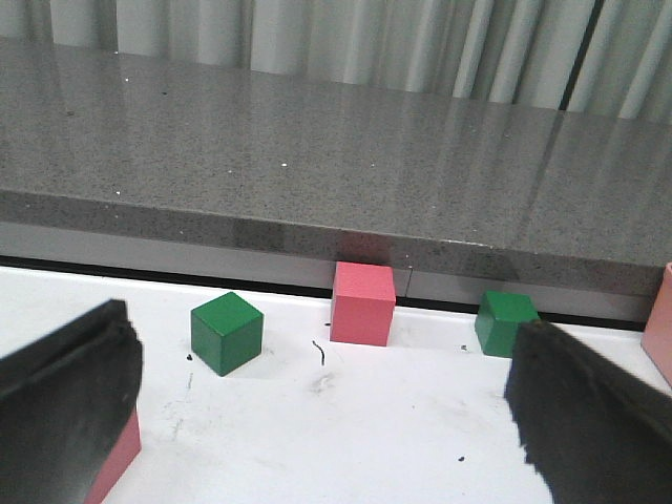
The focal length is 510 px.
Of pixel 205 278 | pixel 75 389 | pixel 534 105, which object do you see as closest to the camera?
pixel 75 389

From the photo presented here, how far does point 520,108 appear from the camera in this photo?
3.621 feet

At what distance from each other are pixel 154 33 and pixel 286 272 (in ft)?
2.422

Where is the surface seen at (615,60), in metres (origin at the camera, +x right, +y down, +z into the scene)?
(0.597, -0.360, 1.111)

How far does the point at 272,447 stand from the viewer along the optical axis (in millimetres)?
413

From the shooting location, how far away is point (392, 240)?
54.9 cm

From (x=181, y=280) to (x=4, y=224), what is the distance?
0.190 metres

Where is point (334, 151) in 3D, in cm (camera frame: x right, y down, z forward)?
(-0.3, -11.0, 73.7)

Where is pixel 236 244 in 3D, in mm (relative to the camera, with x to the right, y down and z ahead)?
(-108, 17, 557)

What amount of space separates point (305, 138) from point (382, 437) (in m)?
0.469

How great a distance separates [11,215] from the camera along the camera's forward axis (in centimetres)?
54.4

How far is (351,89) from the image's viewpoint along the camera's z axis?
105.7cm

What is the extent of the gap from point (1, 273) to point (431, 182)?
514 mm

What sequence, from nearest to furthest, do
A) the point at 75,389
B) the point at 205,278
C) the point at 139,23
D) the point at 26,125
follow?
the point at 75,389 → the point at 205,278 → the point at 26,125 → the point at 139,23

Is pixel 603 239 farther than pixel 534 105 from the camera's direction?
No

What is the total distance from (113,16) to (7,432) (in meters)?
1.188

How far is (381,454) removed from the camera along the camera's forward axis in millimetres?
419

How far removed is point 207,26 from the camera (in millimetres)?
1056

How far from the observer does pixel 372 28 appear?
1.071 meters

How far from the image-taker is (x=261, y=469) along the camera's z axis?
0.394m

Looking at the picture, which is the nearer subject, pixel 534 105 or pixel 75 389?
pixel 75 389

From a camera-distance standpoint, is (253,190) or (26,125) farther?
(26,125)

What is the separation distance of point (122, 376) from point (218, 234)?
18.52 inches
